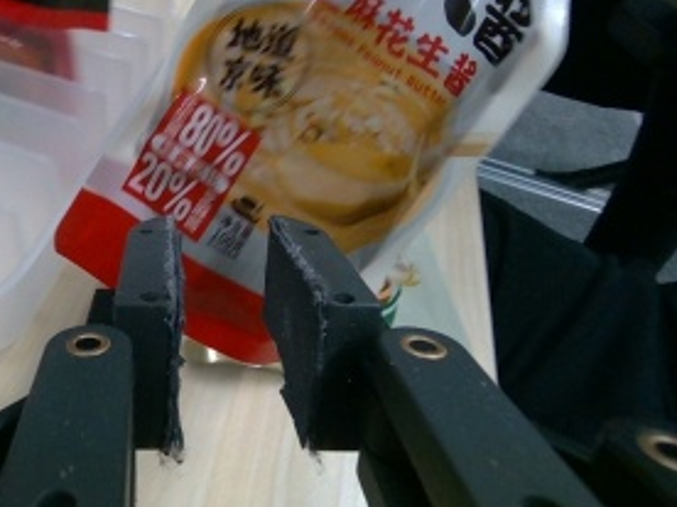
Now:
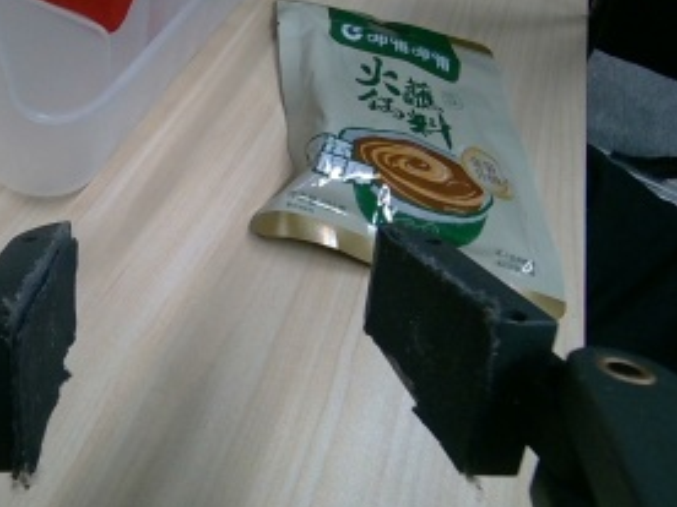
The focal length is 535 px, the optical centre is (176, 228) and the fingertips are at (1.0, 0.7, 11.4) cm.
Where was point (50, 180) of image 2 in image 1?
out of view
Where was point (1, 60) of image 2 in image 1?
out of view
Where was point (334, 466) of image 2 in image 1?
out of view
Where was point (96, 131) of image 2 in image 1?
[16, 301]
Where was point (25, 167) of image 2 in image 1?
out of view
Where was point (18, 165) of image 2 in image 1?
out of view
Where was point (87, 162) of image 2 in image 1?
[12, 325]
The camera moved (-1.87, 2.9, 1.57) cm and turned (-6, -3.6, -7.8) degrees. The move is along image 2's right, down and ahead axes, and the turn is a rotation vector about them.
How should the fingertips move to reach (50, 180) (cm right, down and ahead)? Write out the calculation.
In image 1: out of view, so can't triangulate
Estimated depth ≈ 18.4 cm
Right of the camera = (x - centre x) · depth / focal length = (50 - 176) · 18.4 / 535 = -4.3 cm
Down from the camera = (y - centre y) · depth / focal length = (180 - 228) · 18.4 / 535 = -1.7 cm
From the fingertips = (right, down, depth) - fingertips = (-4.3, -1.7, 18.4) - (1.0, 0.7, 11.4) = (-5.3, -2.4, 7.0) cm
Between the fingers? no
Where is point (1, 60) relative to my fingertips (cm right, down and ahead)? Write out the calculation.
In image 1: out of view, so can't triangulate
Estimated depth ≈ 13.5 cm
Right of the camera = (x - centre x) · depth / focal length = (1 - 176) · 13.5 / 535 = -4.4 cm
Down from the camera = (y - centre y) · depth / focal length = (60 - 228) · 13.5 / 535 = -4.2 cm
From the fingertips = (right, down, depth) - fingertips = (-4.4, -4.2, 13.5) - (1.0, 0.7, 11.4) = (-5.4, -4.9, 2.1) cm
Between the fingers? no
